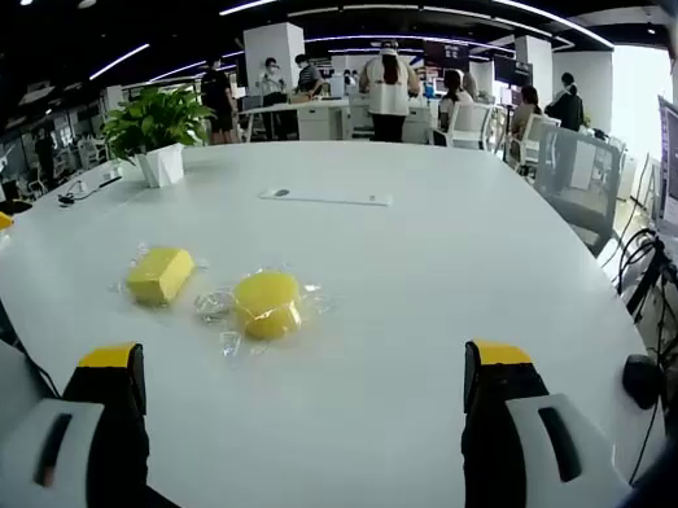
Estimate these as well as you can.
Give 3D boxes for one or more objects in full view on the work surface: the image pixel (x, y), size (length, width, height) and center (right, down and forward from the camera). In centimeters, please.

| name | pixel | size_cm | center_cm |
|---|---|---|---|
| round yellow sponge | [266, 307] | [7.1, 6.3, 3.7] | [-7.8, 6.1, 29.8] |

